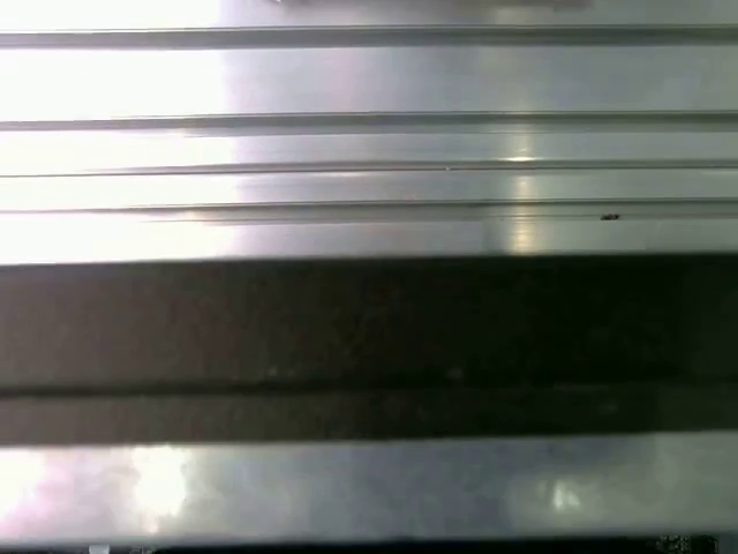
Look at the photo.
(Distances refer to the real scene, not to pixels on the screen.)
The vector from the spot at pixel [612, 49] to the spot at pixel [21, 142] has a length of 27 centimetres.
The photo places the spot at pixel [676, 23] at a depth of 21 centimetres.
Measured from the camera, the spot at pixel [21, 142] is 20 centimetres away.
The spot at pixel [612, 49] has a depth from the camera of 21 centimetres.
